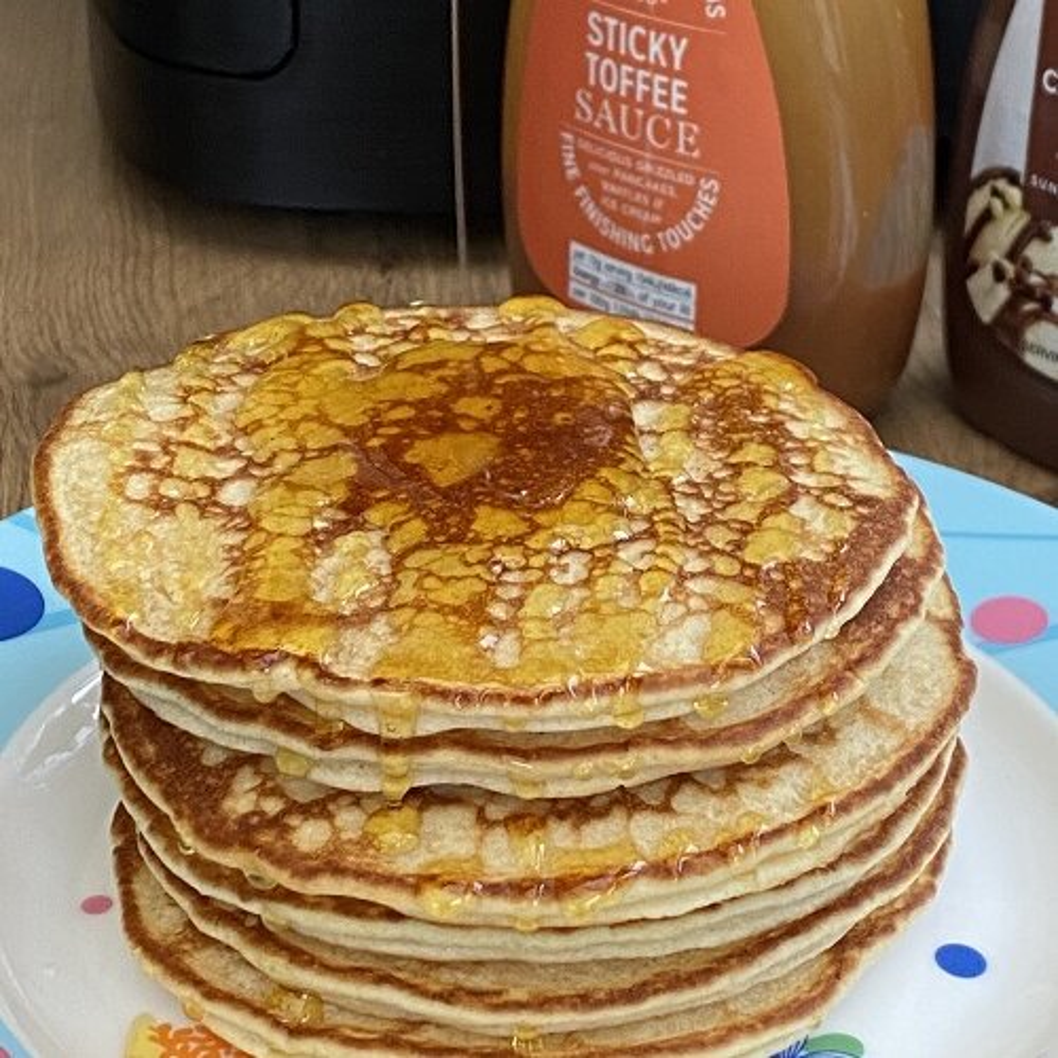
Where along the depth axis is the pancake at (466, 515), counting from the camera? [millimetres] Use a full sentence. The pancake at (466, 515) has a depth from the camera of 477 mm.
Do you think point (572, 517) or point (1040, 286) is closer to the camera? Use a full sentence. Between point (1040, 286) and point (572, 517), the nearer to the camera turns out to be point (572, 517).
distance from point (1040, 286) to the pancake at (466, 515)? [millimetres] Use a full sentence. Measured point to point, point (1040, 286) and the pancake at (466, 515) are 196 mm apart.
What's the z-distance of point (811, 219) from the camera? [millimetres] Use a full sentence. Measured from the camera, point (811, 219) is 618 mm away.
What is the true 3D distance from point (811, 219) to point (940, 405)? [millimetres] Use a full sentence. The direct distance between point (811, 219) and point (940, 405) works out to 84 mm.
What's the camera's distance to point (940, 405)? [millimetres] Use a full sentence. The distance from the camera to point (940, 405) comes out to 684 mm.
